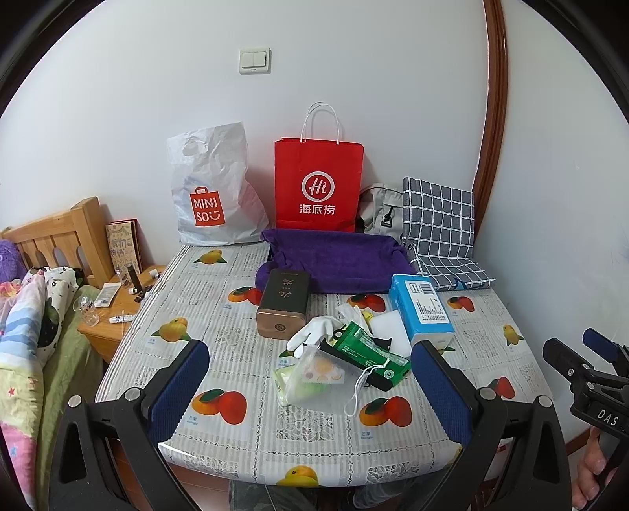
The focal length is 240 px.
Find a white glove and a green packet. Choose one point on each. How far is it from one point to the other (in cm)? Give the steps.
White glove: at (322, 327), depth: about 36.9 cm
Green packet: at (354, 343), depth: about 33.7 cm
Offset across the image: about 4.9 cm
Depth offset = 36.9 - 33.7 = 3.2 cm
Distance = sqrt(offset across the image^2 + depth offset^2) = sqrt(4.9^2 + 3.2^2) = 5.9 cm
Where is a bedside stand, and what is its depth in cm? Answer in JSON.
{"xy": [108, 341], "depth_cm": 52.7}
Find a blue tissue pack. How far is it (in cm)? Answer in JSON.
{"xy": [413, 297], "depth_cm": 42.6}
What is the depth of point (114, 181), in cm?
62.9
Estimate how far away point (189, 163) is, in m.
0.462
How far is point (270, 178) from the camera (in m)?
0.697
